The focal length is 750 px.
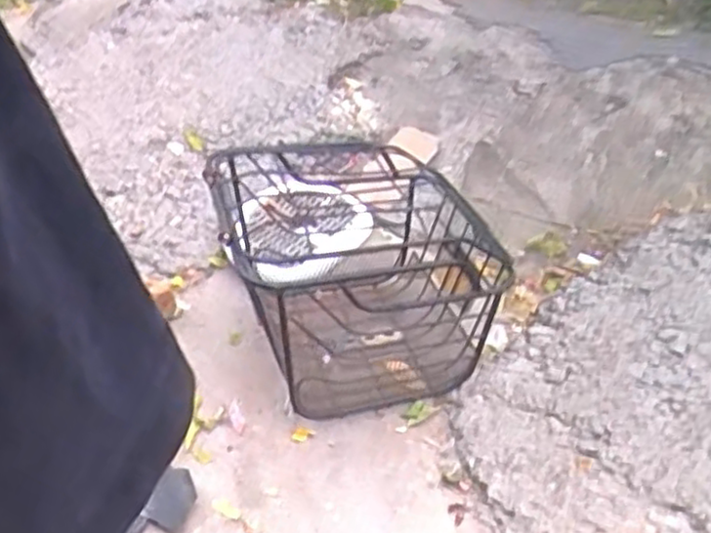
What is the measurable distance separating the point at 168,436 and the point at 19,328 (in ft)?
0.23

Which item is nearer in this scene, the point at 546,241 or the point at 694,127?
the point at 546,241

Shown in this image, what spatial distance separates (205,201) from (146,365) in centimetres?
95.1

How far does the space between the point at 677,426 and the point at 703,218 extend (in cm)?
39.4

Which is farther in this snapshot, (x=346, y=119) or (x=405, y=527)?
(x=346, y=119)

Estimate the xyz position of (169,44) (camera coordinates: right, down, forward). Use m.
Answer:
(-0.376, -0.450, 1.516)

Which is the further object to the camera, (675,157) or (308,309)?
(675,157)

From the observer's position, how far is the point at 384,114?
1.40m

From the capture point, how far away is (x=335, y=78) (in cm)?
138.2

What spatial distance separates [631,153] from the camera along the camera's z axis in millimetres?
1225

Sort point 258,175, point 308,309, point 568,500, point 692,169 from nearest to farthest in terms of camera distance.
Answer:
point 568,500 → point 258,175 → point 308,309 → point 692,169

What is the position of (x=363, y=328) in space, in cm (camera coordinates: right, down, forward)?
(1.1, 8.2, 99.1)

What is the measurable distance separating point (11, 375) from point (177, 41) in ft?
4.74

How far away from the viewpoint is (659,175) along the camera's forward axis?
117.0 cm

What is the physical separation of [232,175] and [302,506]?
0.39m

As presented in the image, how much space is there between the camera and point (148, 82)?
1427mm

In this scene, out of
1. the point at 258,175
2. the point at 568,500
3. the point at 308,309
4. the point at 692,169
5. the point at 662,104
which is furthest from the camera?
the point at 662,104

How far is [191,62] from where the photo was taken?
141.5cm

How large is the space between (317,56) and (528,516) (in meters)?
0.99

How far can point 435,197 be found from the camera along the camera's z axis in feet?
3.19

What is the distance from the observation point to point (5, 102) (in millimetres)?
183

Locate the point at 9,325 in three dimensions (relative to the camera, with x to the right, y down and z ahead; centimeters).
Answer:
(-7.8, 1.3, 16.8)

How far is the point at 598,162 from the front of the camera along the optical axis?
120.7 centimetres
